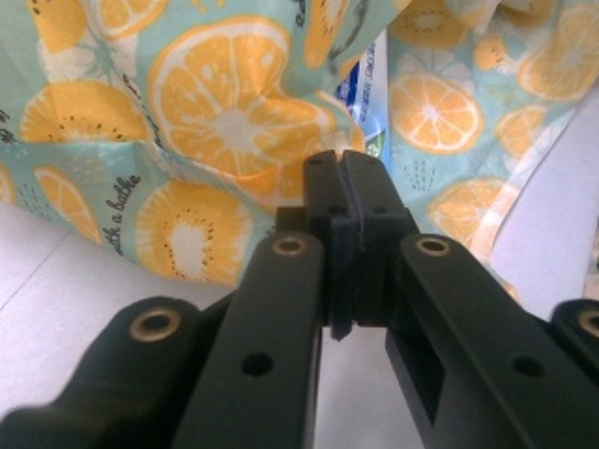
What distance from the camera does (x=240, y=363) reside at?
0.179 ft

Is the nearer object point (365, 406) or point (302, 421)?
point (302, 421)

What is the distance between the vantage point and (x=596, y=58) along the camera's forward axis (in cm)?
21.4

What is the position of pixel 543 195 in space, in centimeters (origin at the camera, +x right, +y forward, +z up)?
(11.7, 19.0, 1.4)

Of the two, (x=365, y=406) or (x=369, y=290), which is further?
(x=365, y=406)

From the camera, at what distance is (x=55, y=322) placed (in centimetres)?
15.5

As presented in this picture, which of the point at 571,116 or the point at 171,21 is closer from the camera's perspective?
the point at 171,21

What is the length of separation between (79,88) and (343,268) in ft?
0.33

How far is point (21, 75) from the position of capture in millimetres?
125

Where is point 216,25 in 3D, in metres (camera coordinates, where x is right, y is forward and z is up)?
(-0.022, 0.107, 0.053)

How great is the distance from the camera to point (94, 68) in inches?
4.87

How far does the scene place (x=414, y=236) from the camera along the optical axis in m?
0.09

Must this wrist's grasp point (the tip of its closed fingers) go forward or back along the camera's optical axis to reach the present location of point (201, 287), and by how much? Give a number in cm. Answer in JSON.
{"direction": "forward", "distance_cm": 5.5}

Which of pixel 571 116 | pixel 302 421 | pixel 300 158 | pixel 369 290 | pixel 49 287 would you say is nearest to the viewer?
pixel 302 421

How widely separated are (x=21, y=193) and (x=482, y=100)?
21.4 cm

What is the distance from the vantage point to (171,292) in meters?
0.16

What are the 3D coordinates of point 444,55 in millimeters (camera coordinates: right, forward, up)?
(79, 219, 93)

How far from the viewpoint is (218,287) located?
16.3 cm

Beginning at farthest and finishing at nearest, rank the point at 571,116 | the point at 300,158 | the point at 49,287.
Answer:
the point at 571,116 > the point at 49,287 > the point at 300,158

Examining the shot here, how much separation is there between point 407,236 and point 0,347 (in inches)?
6.00

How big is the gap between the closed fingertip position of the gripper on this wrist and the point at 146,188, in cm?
6.5

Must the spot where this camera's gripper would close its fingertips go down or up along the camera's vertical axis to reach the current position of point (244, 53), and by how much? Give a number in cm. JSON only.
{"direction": "up", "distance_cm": 4.1}

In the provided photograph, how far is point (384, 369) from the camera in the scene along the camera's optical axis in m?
0.15

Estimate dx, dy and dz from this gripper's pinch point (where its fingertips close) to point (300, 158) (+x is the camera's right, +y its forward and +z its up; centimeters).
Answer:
(-0.7, 1.1, 1.5)

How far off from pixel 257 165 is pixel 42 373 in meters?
0.11

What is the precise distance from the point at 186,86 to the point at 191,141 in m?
0.01
